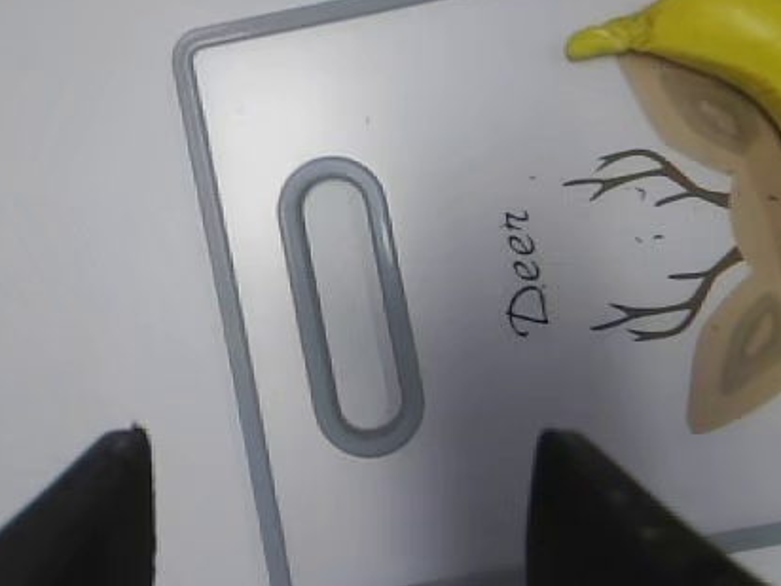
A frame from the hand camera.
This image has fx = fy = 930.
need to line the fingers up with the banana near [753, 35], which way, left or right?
Right, no doubt.

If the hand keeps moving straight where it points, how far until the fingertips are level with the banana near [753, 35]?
20.8 cm ahead.

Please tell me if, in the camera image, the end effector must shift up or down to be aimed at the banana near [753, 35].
Needs to go up.

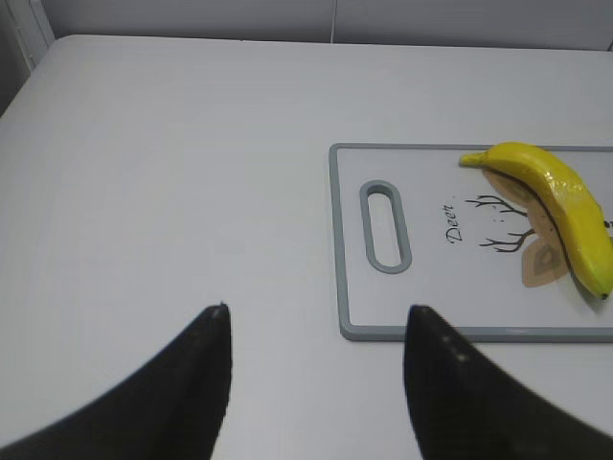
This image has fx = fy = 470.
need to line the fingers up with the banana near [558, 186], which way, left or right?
Right, no doubt.

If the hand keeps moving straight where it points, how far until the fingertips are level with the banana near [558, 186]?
32.3 cm ahead.

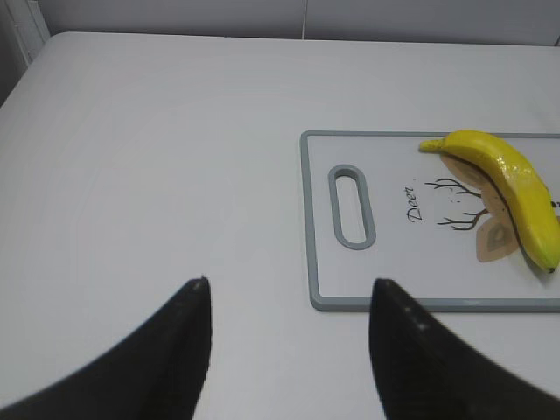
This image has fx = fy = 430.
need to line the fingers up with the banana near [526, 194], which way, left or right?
Right, no doubt.

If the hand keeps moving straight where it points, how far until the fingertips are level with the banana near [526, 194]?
29.5 cm ahead.

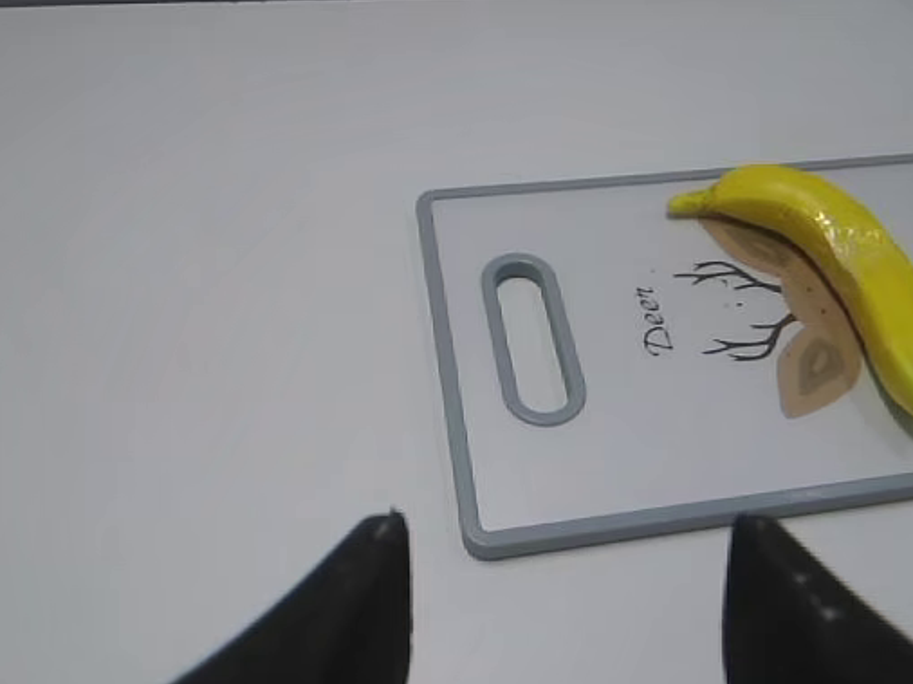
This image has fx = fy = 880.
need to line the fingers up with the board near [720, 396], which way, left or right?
Right, no doubt.

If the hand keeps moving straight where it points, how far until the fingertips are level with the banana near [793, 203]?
37.7 cm ahead.

